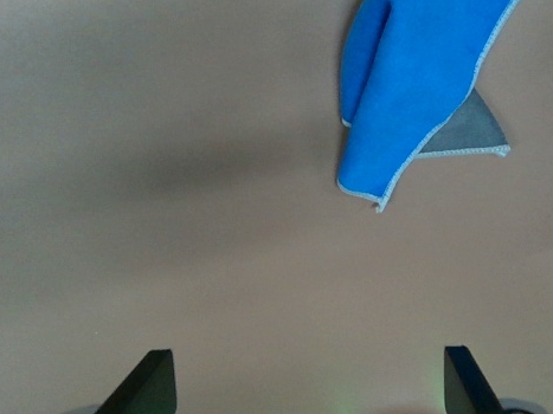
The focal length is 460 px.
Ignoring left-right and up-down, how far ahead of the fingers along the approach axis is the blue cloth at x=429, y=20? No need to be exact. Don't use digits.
eighteen centimetres
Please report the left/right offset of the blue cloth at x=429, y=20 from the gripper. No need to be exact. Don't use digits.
eight centimetres right
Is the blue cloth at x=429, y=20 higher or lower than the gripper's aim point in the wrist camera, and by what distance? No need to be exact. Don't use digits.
sixteen centimetres up
